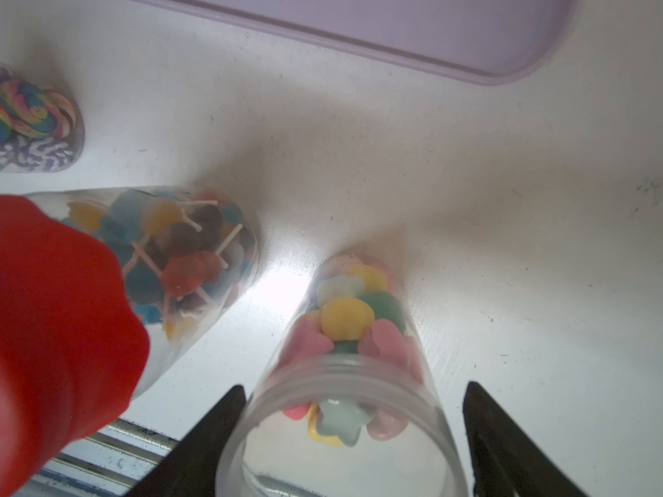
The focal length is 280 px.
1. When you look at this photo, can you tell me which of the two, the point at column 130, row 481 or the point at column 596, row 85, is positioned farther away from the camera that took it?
point at column 130, row 481
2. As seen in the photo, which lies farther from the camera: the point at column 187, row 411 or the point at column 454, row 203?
point at column 187, row 411
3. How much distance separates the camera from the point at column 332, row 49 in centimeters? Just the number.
15.3
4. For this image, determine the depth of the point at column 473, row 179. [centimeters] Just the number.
16.2
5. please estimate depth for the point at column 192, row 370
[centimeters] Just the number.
21.1
